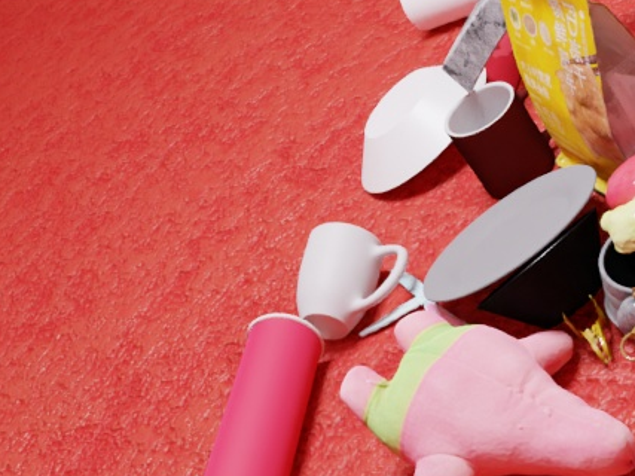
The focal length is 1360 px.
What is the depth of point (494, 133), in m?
1.22
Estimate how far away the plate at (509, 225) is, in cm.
115.7
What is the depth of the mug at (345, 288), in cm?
122.9
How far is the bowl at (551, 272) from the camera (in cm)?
108.0
